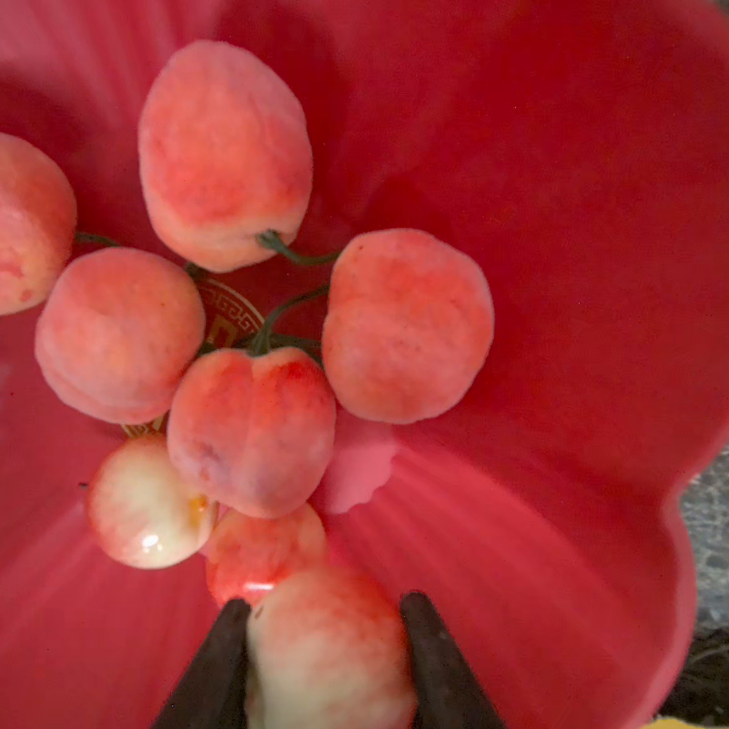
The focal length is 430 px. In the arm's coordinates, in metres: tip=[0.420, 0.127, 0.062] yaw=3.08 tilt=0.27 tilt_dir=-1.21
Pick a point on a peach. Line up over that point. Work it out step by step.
Peach: at (325, 663)
Spot straight below the gripper: (329, 621)
Offset right in the picture ≈ 0.001 m
Offset up in the picture ≈ 0.012 m, ignoring height (the point only appears below the landing spot because of the viewpoint)
Picture right, in the arm's axes = (cos(yaw), sin(yaw)) = (cos(3.08), sin(3.08)) = (-0.998, 0.062)
Picture up, in the arm's axes = (-sin(yaw), cos(yaw)) = (-0.062, -0.998)
Move = offset right · picture right + offset up · picture up = 0.001 · (-0.998, 0.062) + 0.012 · (-0.062, -0.998) = (-0.002, -0.012) m
New position = tip + move = (0.420, 0.127) + (-0.002, -0.012) = (0.418, 0.115) m
Length of the move = √((-0.002)² + (-0.012)²) = 0.012 m
Lined up before moving (within 0.02 m)? 0.012 < 0.02, so yes
